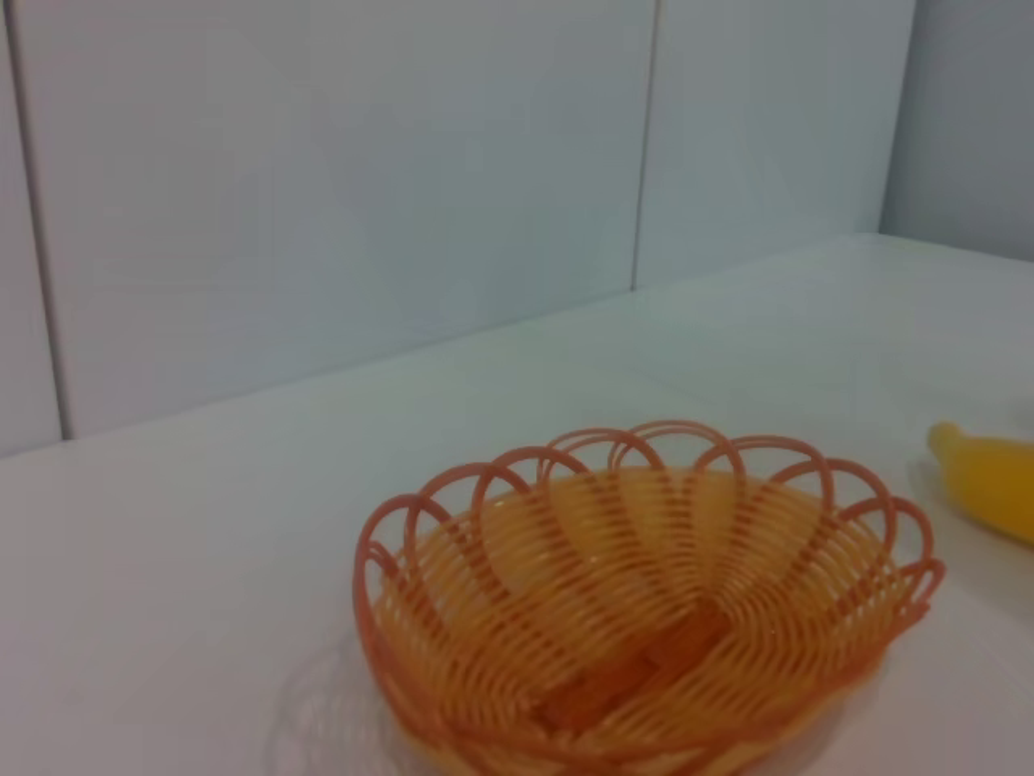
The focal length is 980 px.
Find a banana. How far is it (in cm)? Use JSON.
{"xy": [986, 477], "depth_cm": 38.2}
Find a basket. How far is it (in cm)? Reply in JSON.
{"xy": [645, 605], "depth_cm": 30.9}
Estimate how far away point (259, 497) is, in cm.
38.5
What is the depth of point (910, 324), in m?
0.633
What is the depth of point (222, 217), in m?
0.441
